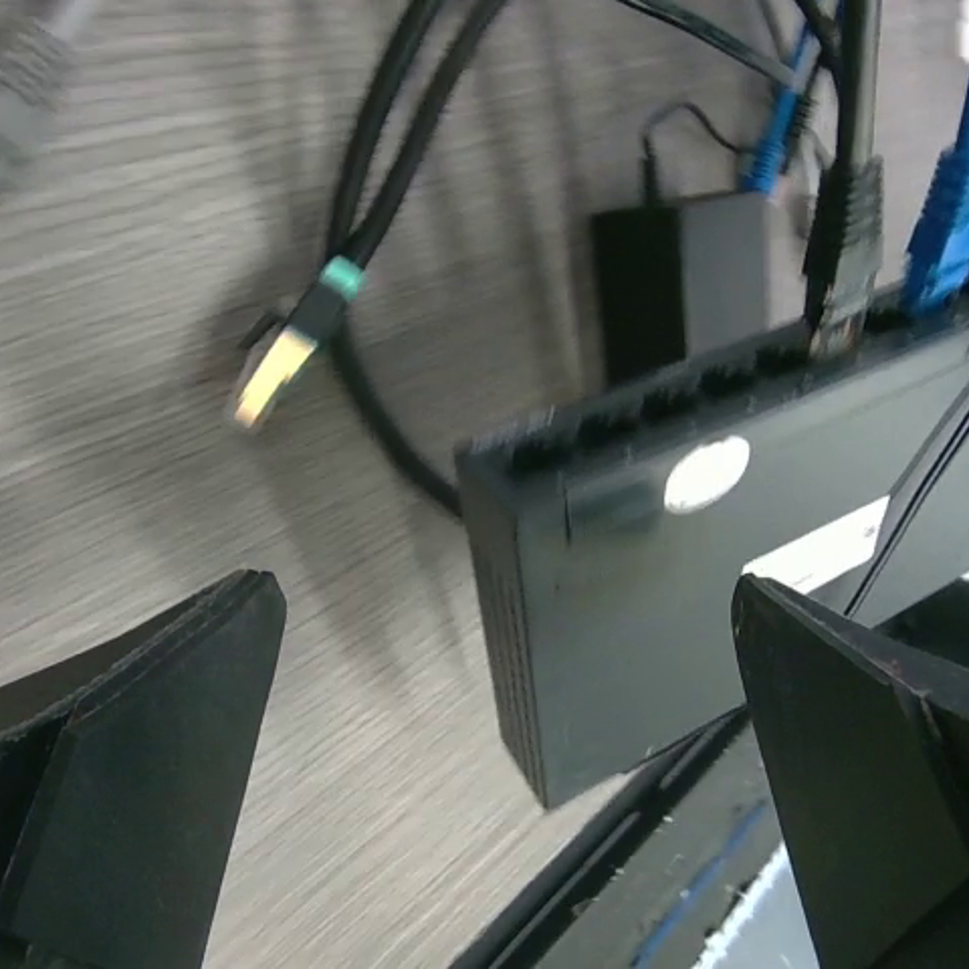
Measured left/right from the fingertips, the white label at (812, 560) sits seven centimetres to the right.
